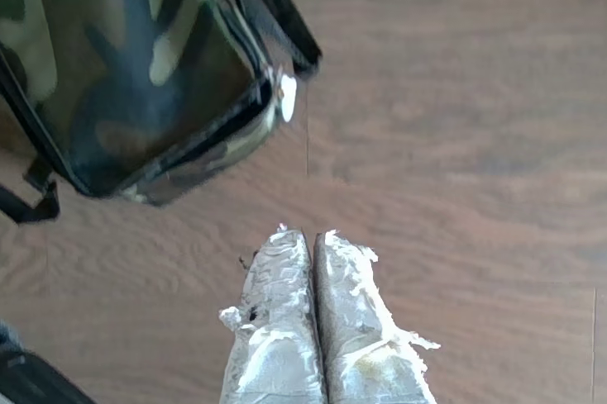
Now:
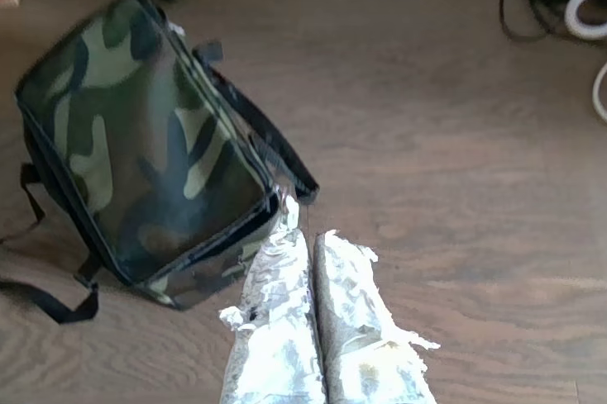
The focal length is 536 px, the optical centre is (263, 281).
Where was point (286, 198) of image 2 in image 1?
[281, 79]
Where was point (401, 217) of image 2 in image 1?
[420, 93]
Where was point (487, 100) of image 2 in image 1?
out of view
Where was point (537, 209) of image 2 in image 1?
[586, 85]
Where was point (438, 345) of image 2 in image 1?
[450, 249]
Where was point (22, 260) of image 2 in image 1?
out of view
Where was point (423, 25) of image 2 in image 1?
out of view
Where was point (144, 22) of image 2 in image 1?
out of view
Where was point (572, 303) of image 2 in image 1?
out of view
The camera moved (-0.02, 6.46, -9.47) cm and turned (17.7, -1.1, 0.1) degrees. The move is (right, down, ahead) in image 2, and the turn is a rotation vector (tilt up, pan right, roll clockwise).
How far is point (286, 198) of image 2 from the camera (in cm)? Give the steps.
In image 1: (281, 79)
Lens distortion: small
Corrected for the turn = (281, 79) rotated by (-17.7, 1.1, -0.1) degrees = (290, 253)
Shift in y = 253 - 198 = 55 px
Pixels from centre = 253 - 281 = -28 px
Depth = (focal length · move down - pixels from centre · move ahead) / shift = (536 · 6.46 - (-28) · (-9.47)) / 55 = (3462.56 - 265.16) / 55 = 3197.4 / 55 = 58.1 cm
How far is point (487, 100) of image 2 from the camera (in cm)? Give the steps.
In image 1: out of view, so can't triangulate
Estimated depth ≈ 73.8 cm
